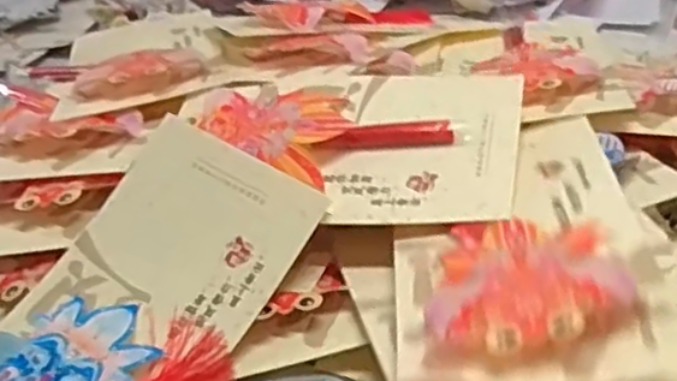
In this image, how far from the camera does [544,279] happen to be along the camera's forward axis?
1.591ft

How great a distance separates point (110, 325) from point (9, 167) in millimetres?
219

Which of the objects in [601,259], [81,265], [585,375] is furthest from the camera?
[81,265]

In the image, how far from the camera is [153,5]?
3.758ft

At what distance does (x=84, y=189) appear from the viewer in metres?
0.697

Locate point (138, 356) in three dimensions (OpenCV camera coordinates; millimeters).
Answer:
(-145, 122, 583)

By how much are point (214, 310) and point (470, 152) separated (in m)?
0.238

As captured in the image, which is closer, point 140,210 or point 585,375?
point 585,375

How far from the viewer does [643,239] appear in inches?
20.32

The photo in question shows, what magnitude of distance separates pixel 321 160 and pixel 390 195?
0.070 metres

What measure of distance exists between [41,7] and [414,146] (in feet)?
2.487

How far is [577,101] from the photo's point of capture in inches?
28.32

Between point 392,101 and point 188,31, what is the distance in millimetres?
400

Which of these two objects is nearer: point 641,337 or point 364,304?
point 641,337

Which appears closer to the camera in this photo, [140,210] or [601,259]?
[601,259]

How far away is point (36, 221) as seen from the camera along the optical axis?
70.4cm

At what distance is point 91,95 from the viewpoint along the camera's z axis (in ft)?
2.696

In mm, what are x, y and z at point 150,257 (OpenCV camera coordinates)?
(-148, 55, 640)

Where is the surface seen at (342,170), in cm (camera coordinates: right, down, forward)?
(0.4, -1.6, 65.4)

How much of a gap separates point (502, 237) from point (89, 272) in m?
0.328

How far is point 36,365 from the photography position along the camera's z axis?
574 millimetres

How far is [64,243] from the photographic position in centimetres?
66.6

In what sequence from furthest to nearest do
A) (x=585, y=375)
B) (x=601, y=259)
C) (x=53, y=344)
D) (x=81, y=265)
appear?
(x=81, y=265) → (x=53, y=344) → (x=601, y=259) → (x=585, y=375)
